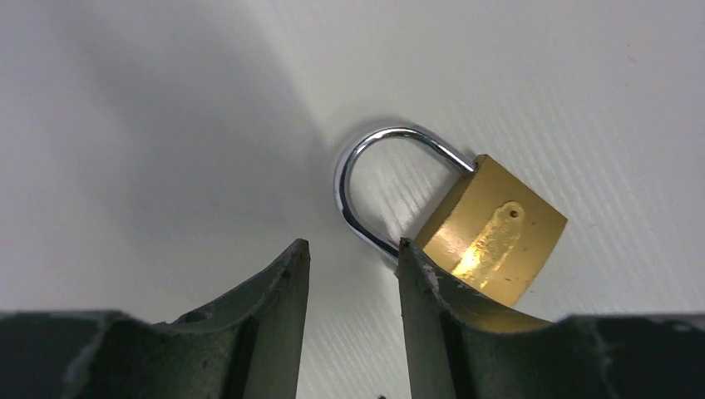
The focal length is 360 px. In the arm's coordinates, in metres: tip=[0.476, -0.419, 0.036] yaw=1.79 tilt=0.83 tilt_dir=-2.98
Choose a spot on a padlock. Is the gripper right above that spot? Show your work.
Padlock: pixel (490, 232)
Going straight down, the gripper lands at: (351, 239)
Error right in the image: about 0.059 m
Error up in the image: about 0.005 m
Image right, in the arm's axes = (cos(yaw), sin(yaw)) = (cos(1.79), sin(1.79)) = (-0.217, 0.976)
Image up, in the arm's axes = (-sin(yaw), cos(yaw)) = (-0.976, -0.217)
Move = error right * image right + error up * image up = 0.059 * (-0.217, 0.976) + 0.005 * (-0.976, -0.217) = (-0.018, 0.056) m
Goal = tip + move = (0.476, -0.419) + (-0.018, 0.056) = (0.458, -0.363) m
Distance to move = sqrt((-0.018)^2 + 0.056^2) = 0.059 m
Lined up (within 0.02 m)? 0.059 >= 0.02, so no
